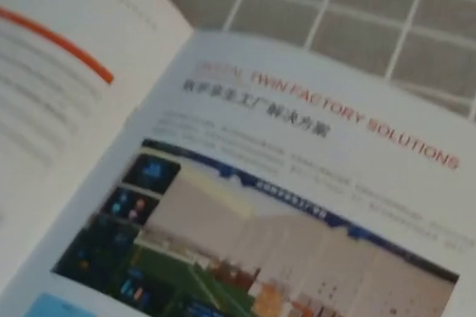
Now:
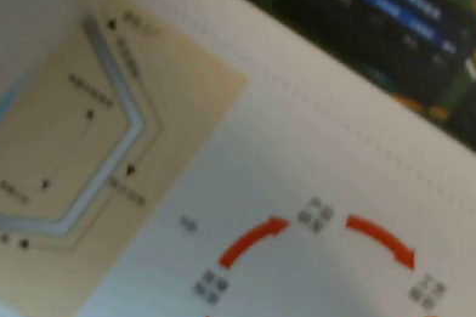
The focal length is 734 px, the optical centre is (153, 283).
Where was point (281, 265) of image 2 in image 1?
out of view
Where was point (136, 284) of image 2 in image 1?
out of view
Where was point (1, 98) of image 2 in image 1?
out of view
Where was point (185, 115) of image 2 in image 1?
out of view
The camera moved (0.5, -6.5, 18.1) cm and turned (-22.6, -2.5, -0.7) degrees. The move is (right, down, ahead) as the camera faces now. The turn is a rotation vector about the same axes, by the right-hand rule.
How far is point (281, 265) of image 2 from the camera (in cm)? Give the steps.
In image 1: out of view, so can't triangulate
Depth ≈ 14.4 cm
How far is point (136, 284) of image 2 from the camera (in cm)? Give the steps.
In image 1: out of view, so can't triangulate
Depth ≈ 14.7 cm
